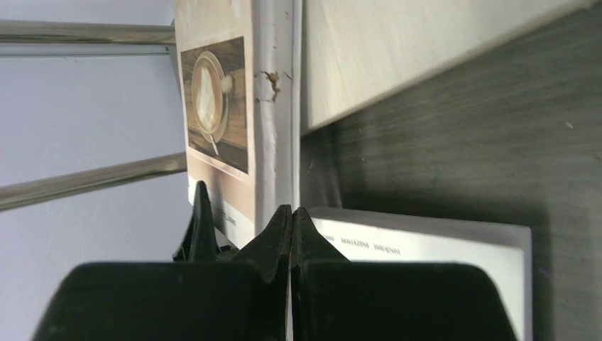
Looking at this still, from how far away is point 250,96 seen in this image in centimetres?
21.5

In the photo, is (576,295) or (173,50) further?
(173,50)

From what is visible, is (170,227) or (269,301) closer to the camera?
(269,301)

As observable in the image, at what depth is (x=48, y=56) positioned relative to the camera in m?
0.625

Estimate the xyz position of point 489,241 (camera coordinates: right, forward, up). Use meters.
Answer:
(0.111, 0.176, -0.039)

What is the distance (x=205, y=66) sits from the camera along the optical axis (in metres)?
0.264

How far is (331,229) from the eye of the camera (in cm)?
25.0

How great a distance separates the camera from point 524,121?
17.8 cm

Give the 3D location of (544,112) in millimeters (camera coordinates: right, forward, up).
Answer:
(138, 170, 34)

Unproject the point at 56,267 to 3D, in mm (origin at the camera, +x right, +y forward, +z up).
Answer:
(-490, 617, -189)

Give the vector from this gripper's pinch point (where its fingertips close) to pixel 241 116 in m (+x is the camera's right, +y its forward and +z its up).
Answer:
(-0.039, 0.080, 0.061)

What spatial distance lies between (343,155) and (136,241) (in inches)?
23.61

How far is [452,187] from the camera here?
0.731 feet

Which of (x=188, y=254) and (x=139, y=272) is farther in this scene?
(x=188, y=254)

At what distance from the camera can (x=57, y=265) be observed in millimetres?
619

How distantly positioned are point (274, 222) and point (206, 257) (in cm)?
15.8

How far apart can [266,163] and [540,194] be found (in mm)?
174

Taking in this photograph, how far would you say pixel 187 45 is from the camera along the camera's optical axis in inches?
11.33

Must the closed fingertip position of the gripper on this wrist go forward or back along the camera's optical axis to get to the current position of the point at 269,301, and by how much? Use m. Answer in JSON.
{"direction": "back", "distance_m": 0.101}

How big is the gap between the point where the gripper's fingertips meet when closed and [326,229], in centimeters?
11.1

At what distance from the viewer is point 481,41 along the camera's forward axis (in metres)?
0.130

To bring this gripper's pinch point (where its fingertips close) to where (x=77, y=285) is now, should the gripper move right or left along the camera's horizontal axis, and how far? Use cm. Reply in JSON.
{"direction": "left", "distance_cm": 2.0}

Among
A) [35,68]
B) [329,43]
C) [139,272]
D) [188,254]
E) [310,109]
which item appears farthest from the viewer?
[35,68]

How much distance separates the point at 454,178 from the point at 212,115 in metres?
0.201

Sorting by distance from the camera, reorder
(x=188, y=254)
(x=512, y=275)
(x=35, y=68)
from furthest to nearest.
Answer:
1. (x=35, y=68)
2. (x=188, y=254)
3. (x=512, y=275)

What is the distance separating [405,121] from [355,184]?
0.279ft

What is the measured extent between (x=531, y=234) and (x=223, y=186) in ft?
0.744
